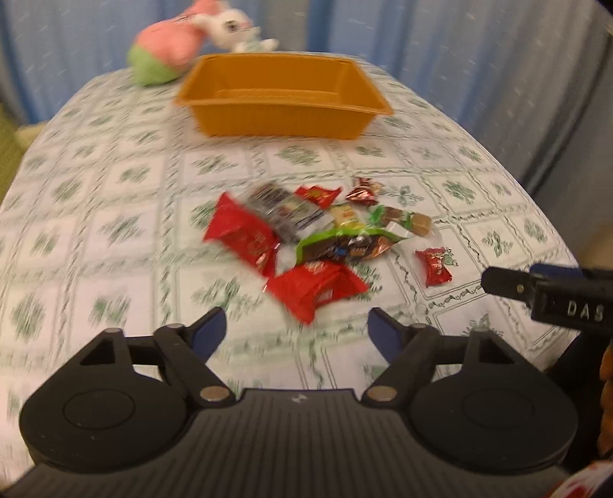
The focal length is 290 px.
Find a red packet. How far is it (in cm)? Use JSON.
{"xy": [314, 287], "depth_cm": 19.8}
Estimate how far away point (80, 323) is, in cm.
17.6
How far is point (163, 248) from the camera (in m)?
0.23
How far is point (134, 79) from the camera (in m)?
0.46
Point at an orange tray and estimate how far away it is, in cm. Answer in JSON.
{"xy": [284, 115], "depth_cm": 32.1}
